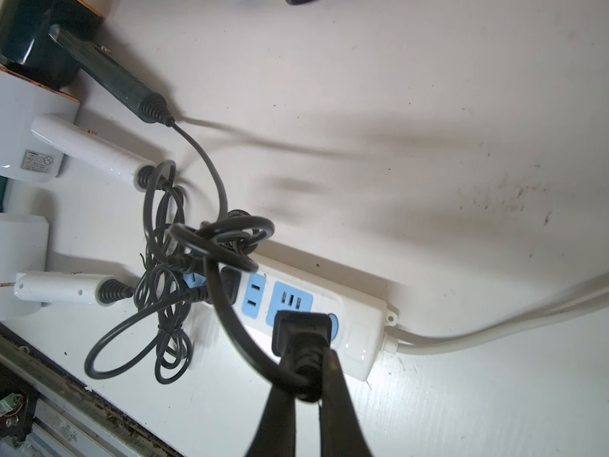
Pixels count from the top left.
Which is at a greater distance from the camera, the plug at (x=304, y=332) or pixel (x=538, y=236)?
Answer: Pixel (x=538, y=236), by depth.
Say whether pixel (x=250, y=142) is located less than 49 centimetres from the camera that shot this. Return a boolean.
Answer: true
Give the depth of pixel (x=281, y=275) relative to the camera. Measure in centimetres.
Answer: 20.1 centimetres.
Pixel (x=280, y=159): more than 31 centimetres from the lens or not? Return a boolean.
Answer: false
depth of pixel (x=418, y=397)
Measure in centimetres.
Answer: About 19.4 centimetres from the camera.
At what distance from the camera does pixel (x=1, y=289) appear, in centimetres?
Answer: 29.0 centimetres from the camera.
